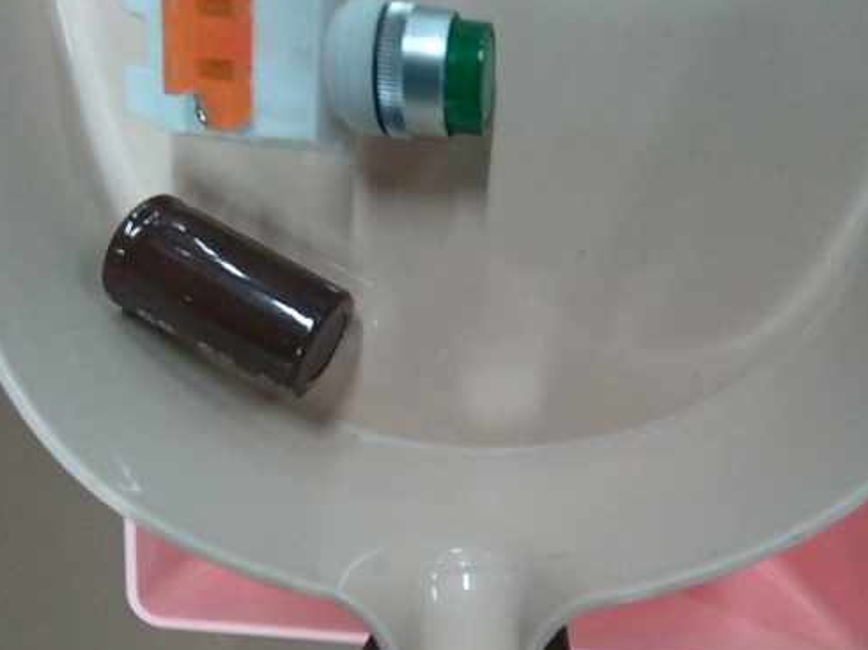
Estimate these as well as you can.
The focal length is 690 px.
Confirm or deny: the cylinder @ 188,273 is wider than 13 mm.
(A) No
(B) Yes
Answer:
(B)
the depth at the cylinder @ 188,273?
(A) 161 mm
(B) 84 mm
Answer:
(A)
